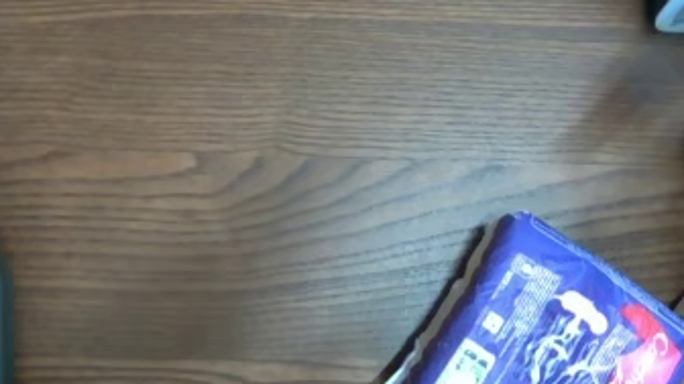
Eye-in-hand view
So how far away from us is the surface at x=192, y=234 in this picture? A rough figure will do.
Around 401 millimetres.

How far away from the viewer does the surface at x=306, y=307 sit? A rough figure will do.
394 millimetres from the camera.

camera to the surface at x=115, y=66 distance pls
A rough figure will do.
418 millimetres, roughly.

